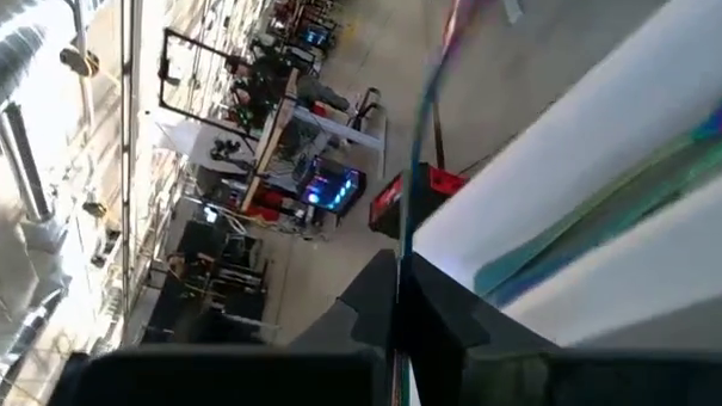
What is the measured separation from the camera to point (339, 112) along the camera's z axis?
3.564m

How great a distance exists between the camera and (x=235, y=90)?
3228mm

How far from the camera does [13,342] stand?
395.9 centimetres

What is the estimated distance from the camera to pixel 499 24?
2199mm

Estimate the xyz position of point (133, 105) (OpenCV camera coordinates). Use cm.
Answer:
(-229.7, -98.0, 388.7)

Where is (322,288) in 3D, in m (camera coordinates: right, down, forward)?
(-0.352, 0.783, 3.573)

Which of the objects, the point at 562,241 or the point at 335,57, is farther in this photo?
the point at 335,57

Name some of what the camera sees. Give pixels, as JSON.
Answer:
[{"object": "slim iridescent utensil", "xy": [434, 71]}]

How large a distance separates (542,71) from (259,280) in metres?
4.063

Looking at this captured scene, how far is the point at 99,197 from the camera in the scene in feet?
14.325

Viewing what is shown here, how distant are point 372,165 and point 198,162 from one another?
5.692ft

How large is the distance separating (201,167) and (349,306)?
160.14 inches

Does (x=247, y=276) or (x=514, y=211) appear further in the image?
(x=247, y=276)

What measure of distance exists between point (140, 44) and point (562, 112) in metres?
4.299

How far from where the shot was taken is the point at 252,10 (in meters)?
4.340

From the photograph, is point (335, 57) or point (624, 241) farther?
point (335, 57)

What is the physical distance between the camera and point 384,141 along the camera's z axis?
326.9 cm

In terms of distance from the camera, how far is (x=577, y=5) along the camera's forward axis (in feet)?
5.423
